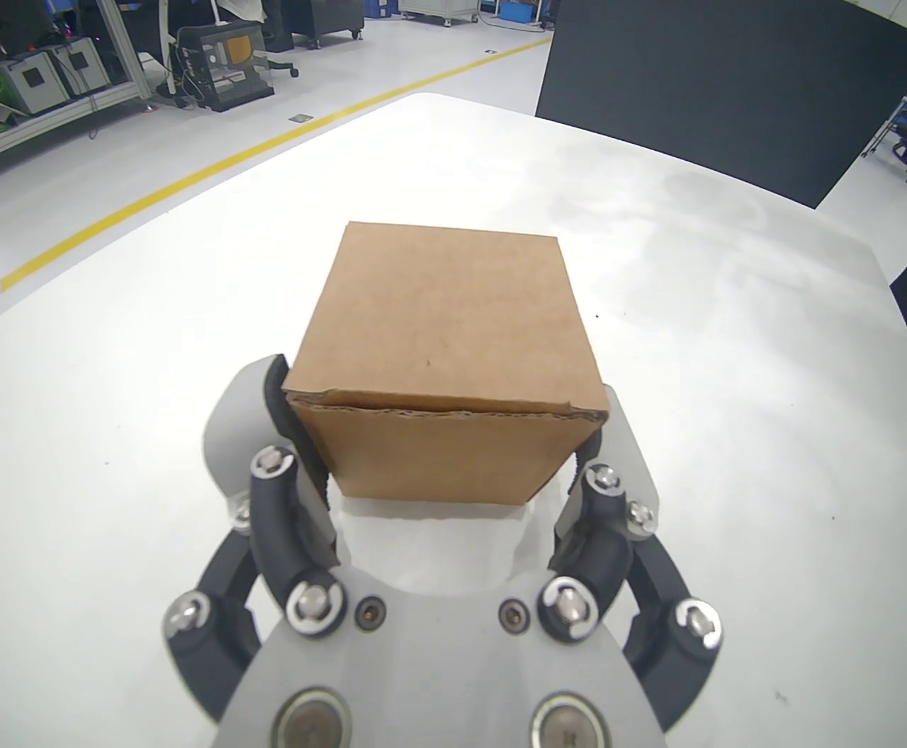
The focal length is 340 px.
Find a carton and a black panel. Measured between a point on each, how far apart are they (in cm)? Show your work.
Carton: at (446, 354), depth ≈ 9.5 cm
Black panel: at (708, 86), depth ≈ 67.8 cm
Offset in the image plane ≈ 87.1 cm
Depth offset = 67.8 - 9.5 = 58.3 cm
Straight-line distance = sqrt(offset in the image plane^2 + depth offset^2) = sqrt(87.1^2 + 58.3^2) = 104.8 cm
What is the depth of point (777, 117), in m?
0.650
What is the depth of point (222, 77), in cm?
202.1
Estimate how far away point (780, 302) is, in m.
0.251
